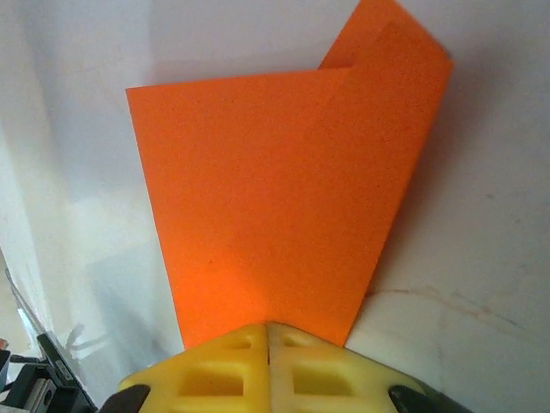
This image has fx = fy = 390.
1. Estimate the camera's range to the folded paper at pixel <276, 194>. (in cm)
7.6cm
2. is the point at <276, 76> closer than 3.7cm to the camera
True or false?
false
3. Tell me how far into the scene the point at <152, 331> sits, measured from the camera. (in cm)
16.5cm
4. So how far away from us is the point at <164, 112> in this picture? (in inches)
3.6in
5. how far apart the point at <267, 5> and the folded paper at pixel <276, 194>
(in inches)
1.3in
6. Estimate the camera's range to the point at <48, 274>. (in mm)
321mm
